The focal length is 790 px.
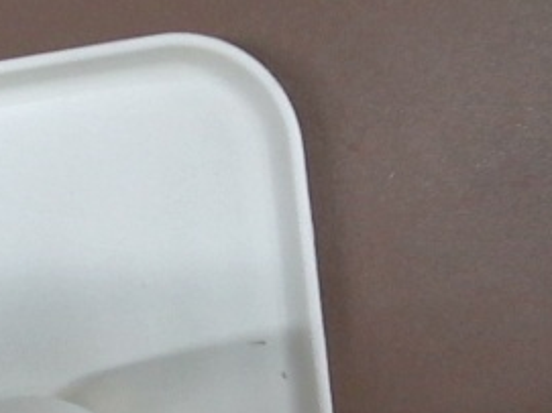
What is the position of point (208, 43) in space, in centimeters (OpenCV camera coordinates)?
(-1.8, -4.2, 21.0)

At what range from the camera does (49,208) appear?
0.218 meters

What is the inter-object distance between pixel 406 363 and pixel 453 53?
0.084m

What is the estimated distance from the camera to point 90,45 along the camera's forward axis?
22.2cm

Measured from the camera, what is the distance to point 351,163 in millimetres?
220

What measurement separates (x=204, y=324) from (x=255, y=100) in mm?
62

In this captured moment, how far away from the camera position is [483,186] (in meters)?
0.219

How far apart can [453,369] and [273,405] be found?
0.163 ft

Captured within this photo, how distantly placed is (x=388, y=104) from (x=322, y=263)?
46mm

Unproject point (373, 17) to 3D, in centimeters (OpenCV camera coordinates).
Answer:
(2.5, -5.0, 22.1)

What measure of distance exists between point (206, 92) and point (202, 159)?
18mm

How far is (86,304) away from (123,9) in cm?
8.3

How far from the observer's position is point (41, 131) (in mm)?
219

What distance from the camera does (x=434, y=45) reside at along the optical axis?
0.221 metres

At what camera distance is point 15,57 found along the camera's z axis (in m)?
0.222

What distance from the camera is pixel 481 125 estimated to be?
22.0 centimetres

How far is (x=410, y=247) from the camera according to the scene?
21.9 cm

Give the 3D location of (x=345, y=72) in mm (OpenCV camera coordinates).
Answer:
(18, -36, 221)
